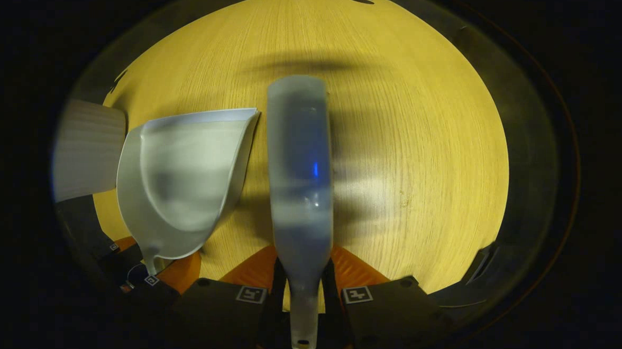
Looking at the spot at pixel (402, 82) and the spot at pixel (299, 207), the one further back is the spot at pixel (402, 82).
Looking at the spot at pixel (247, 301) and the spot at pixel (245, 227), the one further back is the spot at pixel (245, 227).
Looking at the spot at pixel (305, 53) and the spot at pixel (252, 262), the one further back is the spot at pixel (305, 53).
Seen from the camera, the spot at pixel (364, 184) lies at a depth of five inches.
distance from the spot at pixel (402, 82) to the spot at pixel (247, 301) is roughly nine inches
